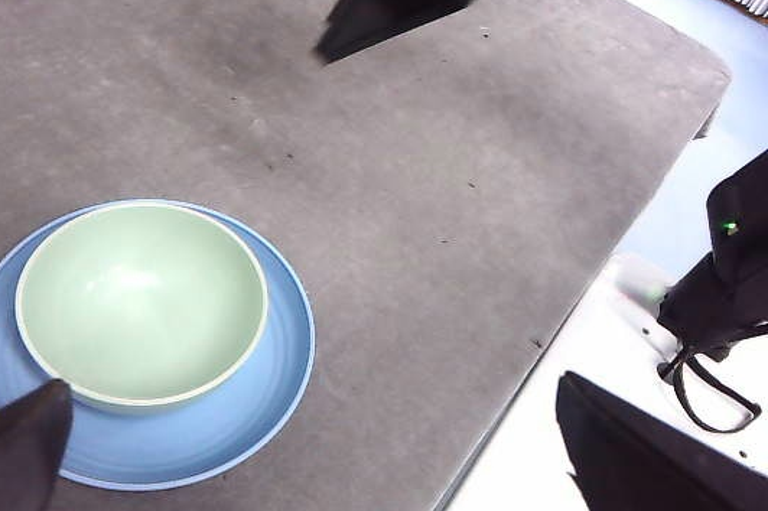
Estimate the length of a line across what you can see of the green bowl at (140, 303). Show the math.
Actual span ≈ 14.3 cm
Opposite edges: (22, 337), (262, 270)
Span in pixels = √((262 − 22)² + (337 − 270)²) = 249 px
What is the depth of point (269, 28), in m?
0.67
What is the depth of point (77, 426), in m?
0.37
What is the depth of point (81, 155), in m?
0.50
